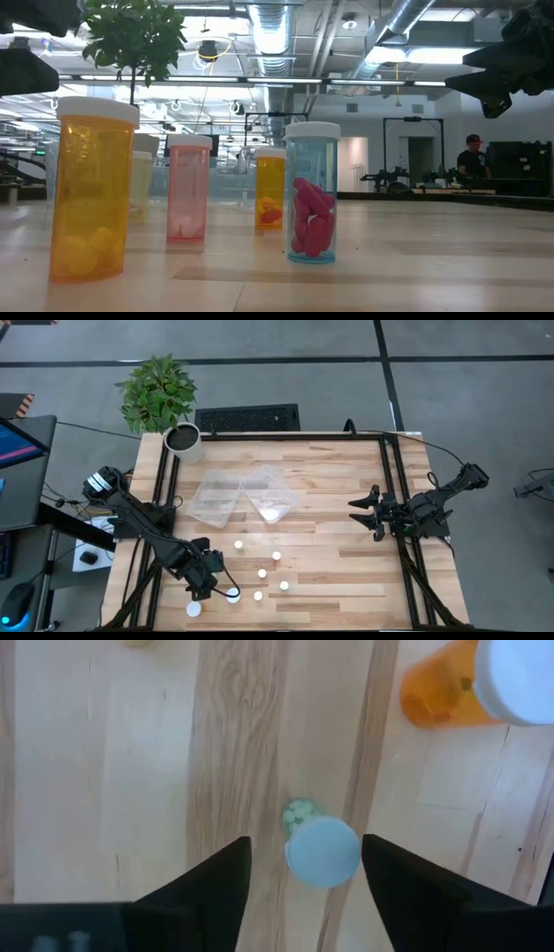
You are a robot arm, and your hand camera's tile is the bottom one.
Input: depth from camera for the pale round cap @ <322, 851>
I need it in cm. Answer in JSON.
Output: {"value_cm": 9.4}
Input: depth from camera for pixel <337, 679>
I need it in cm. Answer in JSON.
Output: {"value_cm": 14.7}
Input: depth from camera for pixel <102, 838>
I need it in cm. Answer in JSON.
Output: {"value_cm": 15.1}
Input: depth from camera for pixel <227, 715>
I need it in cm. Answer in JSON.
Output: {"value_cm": 14.6}
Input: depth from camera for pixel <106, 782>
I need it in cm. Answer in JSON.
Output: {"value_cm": 14.6}
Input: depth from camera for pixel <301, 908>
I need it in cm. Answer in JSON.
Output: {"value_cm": 16.8}
